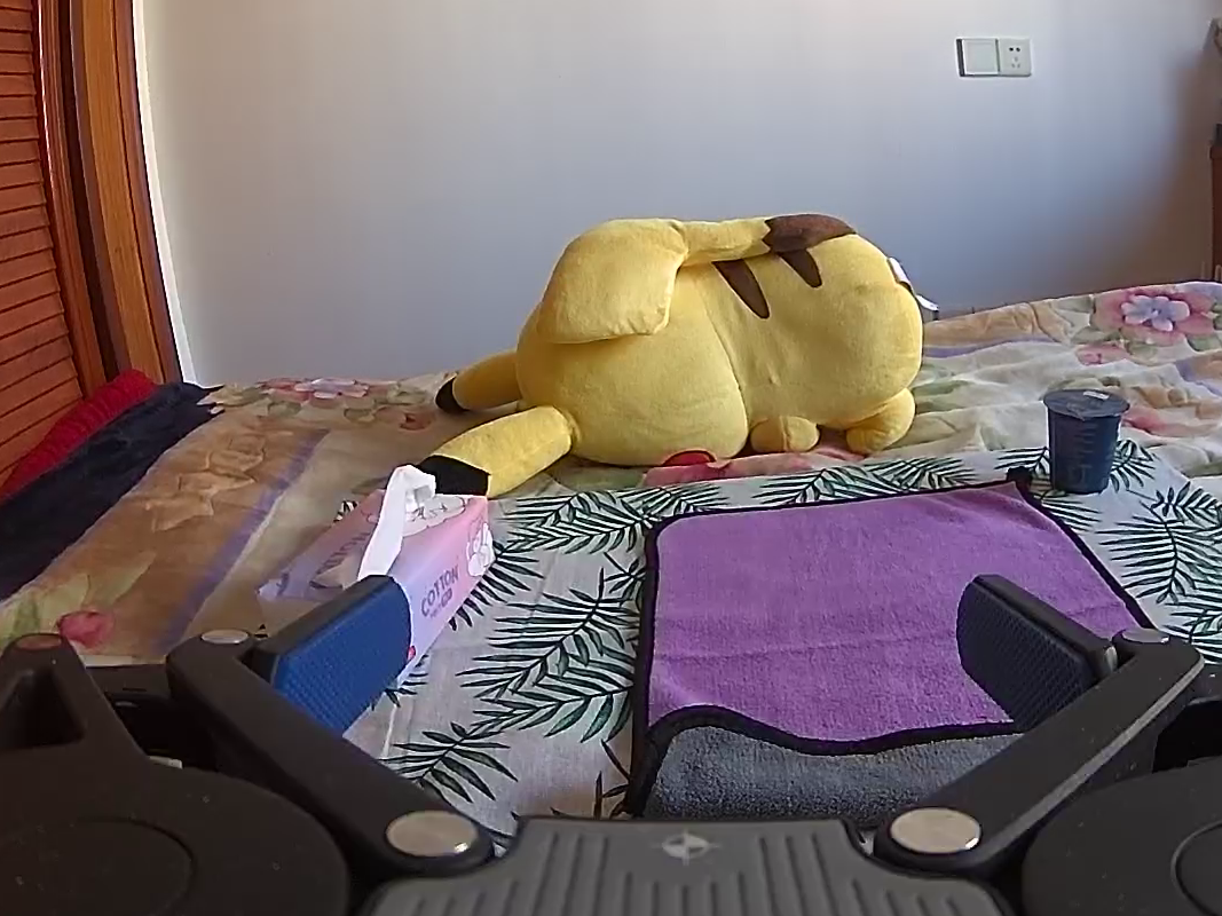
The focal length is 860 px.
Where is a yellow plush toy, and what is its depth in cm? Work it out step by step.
Position in the image: (665, 339)
Edges: (656, 220), (682, 453)
Span in the image = sqrt((682 - 656)^2 + (453 - 220)^2) = 234 px
Actual span ≈ 21.8 cm
Depth = focal length * actual span / span in the image = 860 * 21.8 / 234 = 80.1 cm
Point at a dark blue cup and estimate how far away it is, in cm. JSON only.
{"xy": [1085, 416], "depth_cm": 59.0}
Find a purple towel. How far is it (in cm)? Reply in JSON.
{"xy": [811, 623], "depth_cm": 47.2}
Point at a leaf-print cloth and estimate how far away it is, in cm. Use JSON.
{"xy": [512, 711], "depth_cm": 41.1}
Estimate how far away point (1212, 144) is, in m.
1.741
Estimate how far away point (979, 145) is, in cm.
174.9
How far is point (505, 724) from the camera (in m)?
0.398
